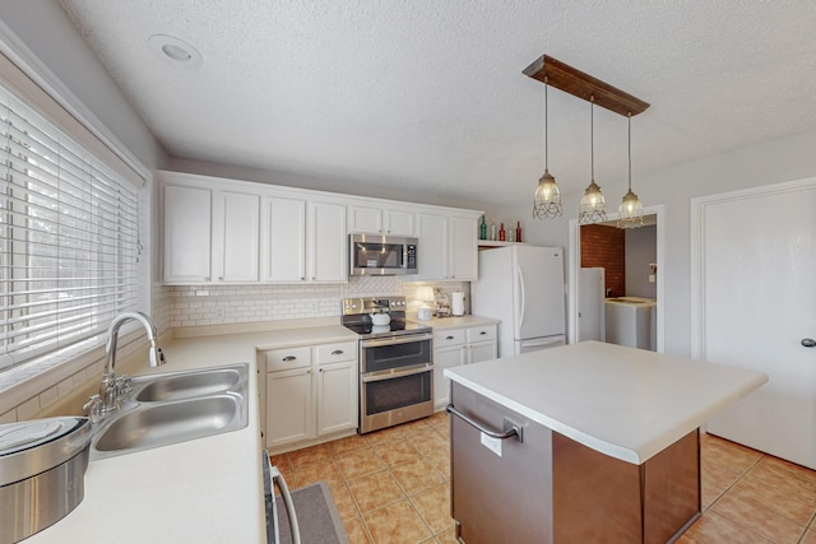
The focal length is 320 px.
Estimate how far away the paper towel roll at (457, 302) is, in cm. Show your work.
Edges: (457, 291), (458, 316)
Physical span ≈ 30.4 cm
Apparent span = √((458 - 457)² + (316 - 291)²) = 25 px
Distance = focal length × physical span / apparent span = 320 × 30.4 / 25 = 389.1 cm
